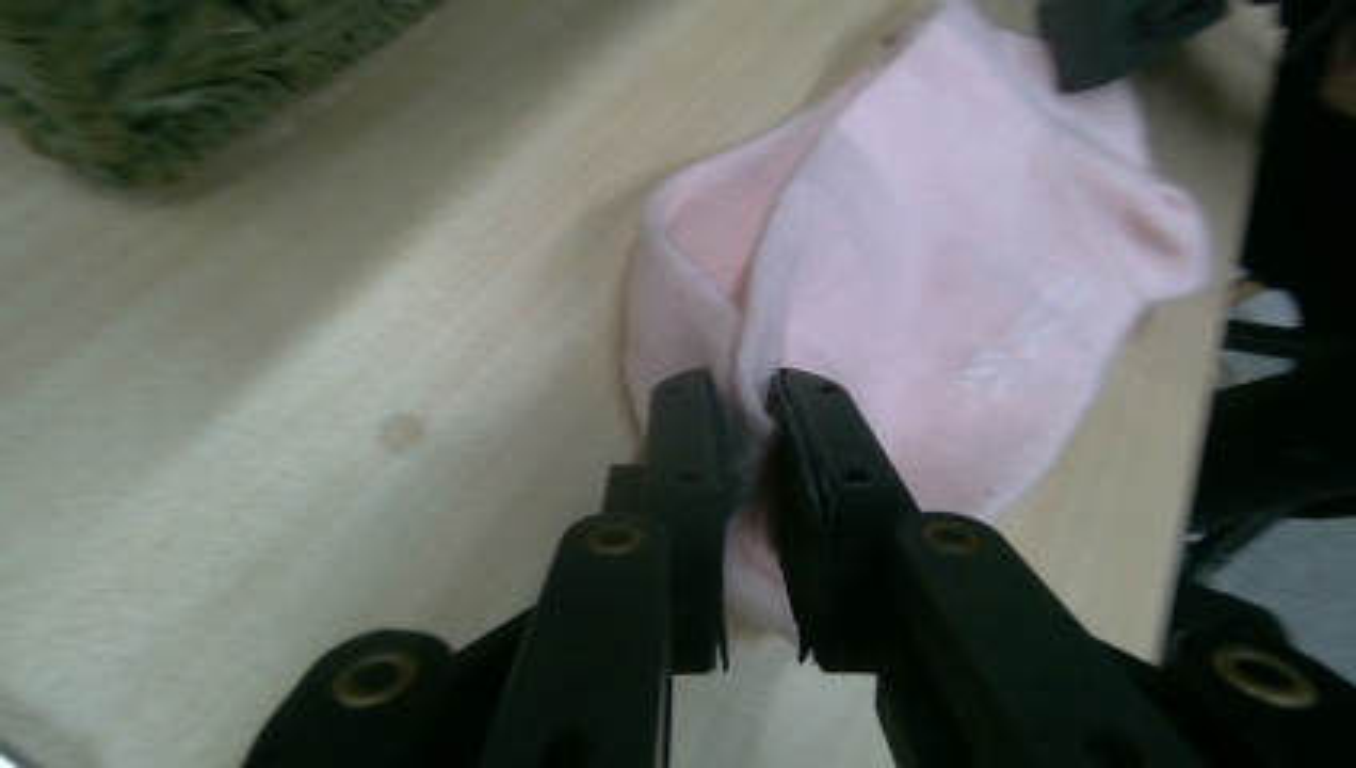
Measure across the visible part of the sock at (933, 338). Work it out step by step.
Actual span ≈ 8.7 cm
Edge pixels: (793, 118), (1028, 488)
Span in pixels = √((1028 - 793)² + (488 - 118)²) = 438 px
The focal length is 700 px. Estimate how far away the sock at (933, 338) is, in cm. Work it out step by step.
Depth = focal length · actual span / span in pixels = 700 · 8.7 / 438 = 13.9 cm
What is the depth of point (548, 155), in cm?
12.8
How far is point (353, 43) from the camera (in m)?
0.11
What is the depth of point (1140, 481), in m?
0.17
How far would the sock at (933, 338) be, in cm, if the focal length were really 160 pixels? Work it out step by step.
Depth = focal length · actual span / span in pixels = 160 · 8.7 / 438 = 3.2 cm
